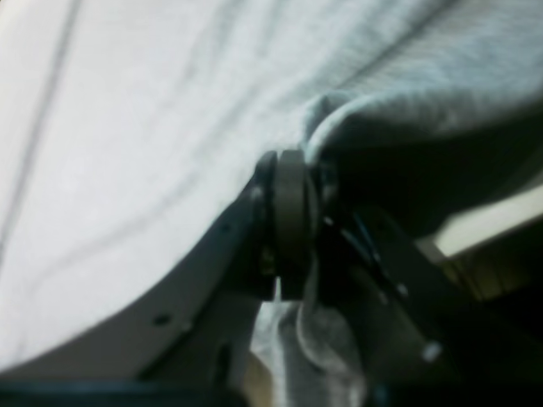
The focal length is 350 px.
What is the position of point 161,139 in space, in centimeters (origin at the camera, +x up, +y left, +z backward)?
(4.6, 7.7, -26.4)

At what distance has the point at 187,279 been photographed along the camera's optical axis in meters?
0.070

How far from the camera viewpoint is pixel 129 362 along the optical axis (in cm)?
5.2

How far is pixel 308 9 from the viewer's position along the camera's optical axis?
0.637ft

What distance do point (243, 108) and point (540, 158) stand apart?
6.27 inches

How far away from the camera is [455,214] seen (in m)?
0.119

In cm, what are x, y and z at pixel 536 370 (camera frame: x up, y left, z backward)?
(-2.3, -3.7, -4.4)

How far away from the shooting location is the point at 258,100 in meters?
0.209

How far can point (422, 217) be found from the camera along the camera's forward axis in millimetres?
123

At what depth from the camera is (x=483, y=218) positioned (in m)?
0.115

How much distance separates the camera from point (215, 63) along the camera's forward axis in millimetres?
239

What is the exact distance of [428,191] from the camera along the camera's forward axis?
0.121 metres

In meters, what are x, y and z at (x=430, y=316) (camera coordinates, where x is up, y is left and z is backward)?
(-0.019, -0.027, -0.056)

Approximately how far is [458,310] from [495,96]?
0.086m
